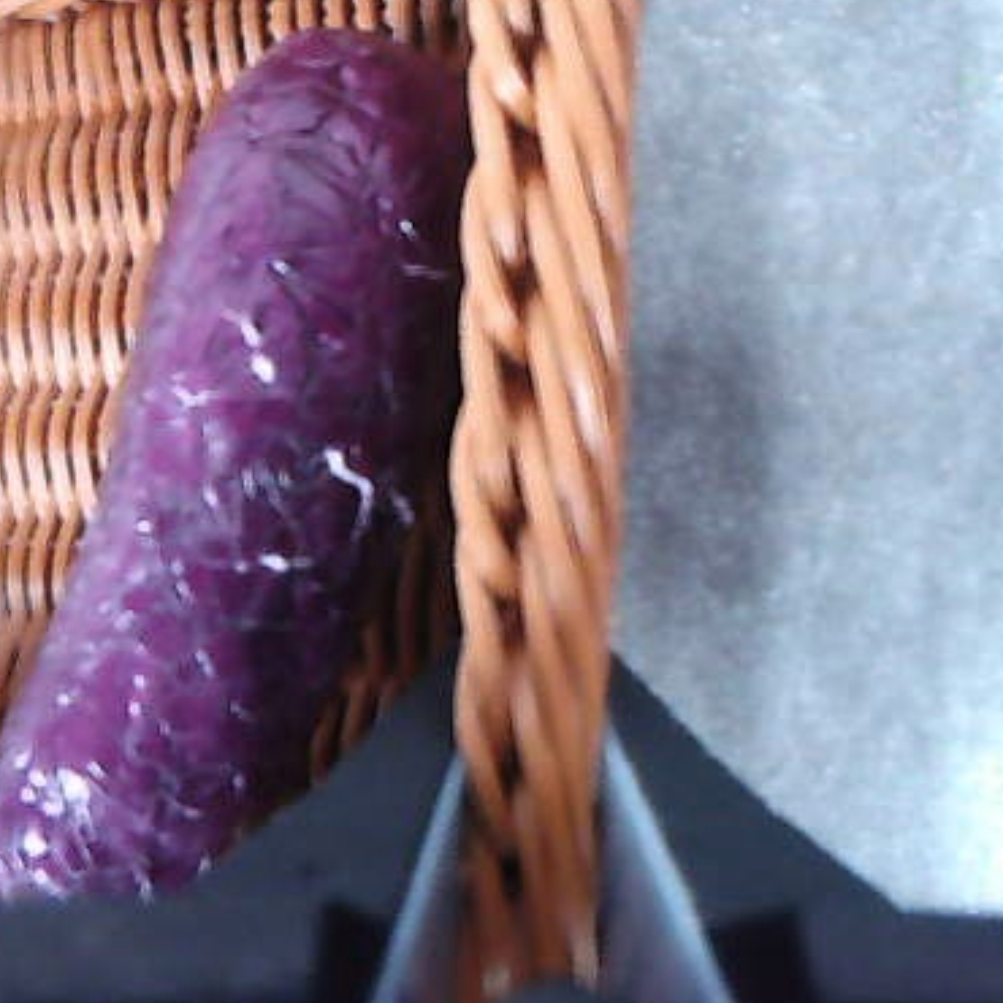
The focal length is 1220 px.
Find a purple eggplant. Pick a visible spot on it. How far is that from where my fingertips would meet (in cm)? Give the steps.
Where the fingertips would meet: at (543, 668), depth ≈ 13.4 cm
Purple eggplant: at (291, 383), depth ≈ 12.2 cm
Forward = object depth - fingertip depth = 12.2 - 13.4 = -1.2 cm
Right of the fingertips ≈ -2.5 cm
Down from the fingertips ≈ -3.1 cm
Straight-line distance = sqrt(forward^2 + right^2 + down^2) = sqrt((-1.2)^2 + (-2.5)^2 + (-3.1)^2) = 4.2 cm
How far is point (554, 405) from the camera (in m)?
0.103
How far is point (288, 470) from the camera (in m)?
0.122
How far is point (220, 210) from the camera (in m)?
0.127
